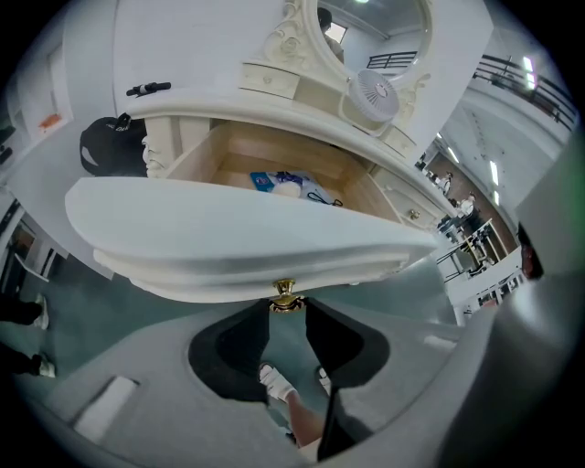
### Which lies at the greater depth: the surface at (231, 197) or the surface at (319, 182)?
the surface at (319, 182)

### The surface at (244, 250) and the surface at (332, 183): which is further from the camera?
the surface at (332, 183)

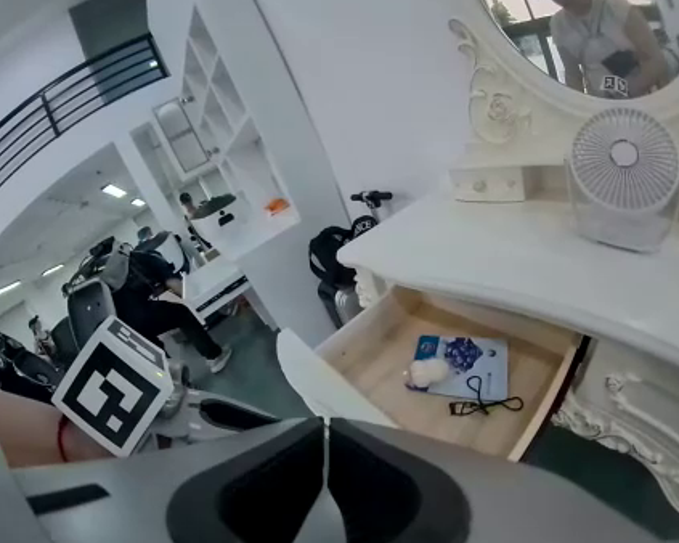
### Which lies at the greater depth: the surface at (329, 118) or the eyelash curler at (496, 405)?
the surface at (329, 118)

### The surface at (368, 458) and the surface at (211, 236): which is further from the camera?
the surface at (211, 236)

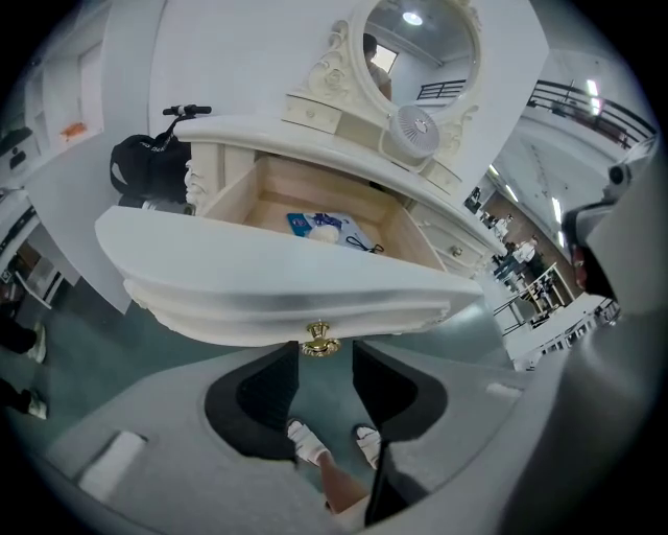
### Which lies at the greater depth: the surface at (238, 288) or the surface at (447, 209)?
the surface at (447, 209)

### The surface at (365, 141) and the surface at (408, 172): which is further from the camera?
the surface at (365, 141)

